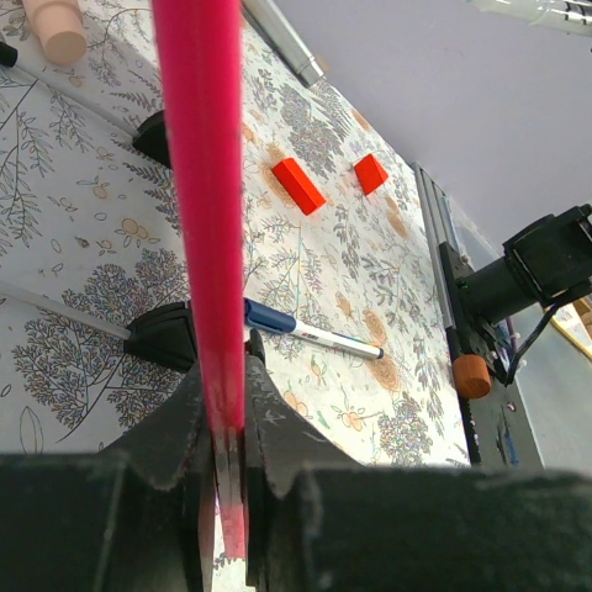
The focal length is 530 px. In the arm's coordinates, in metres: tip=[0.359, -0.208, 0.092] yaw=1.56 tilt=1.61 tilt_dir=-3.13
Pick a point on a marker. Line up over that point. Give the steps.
Marker: pixel (267, 320)
Spot straight below the gripper: (85, 471)
Gap right in the picture ≈ 0.089 m
Gap up in the picture ≈ 0.116 m
Picture right, in the arm's axes = (cos(yaw), sin(yaw)) = (cos(1.56), sin(1.56)) = (0.011, 1.000)
Picture up, in the arm's axes = (-sin(yaw), cos(yaw)) = (-1.000, 0.011)
Move = gap right × picture right + gap up × picture up = 0.089 × (0.011, 1.000) + 0.116 × (-1.000, 0.011) = (-0.115, 0.090) m
New position = tip + move = (0.359, -0.208) + (-0.115, 0.090) = (0.244, -0.118) m
Length of the move = √((-0.115)² + 0.090²) = 0.146 m
Lined up to begin with (within 0.02 m)? 0.146 ≥ 0.02, so no
